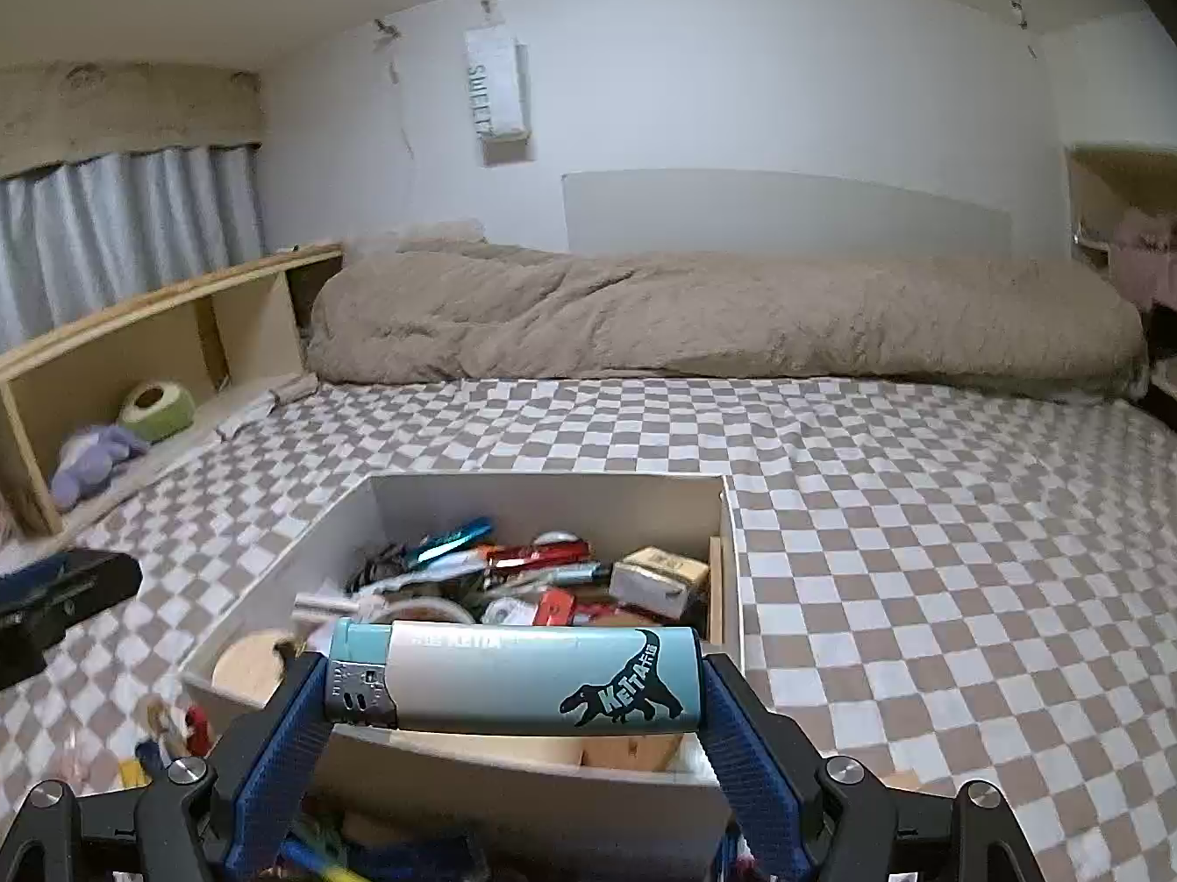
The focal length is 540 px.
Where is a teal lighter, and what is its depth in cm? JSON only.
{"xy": [517, 678], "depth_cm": 10.6}
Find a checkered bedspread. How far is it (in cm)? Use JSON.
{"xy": [907, 546], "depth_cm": 44.7}
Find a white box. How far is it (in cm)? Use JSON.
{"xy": [512, 783], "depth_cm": 20.8}
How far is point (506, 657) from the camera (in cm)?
10.8
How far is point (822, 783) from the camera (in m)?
0.07
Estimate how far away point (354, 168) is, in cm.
118.7
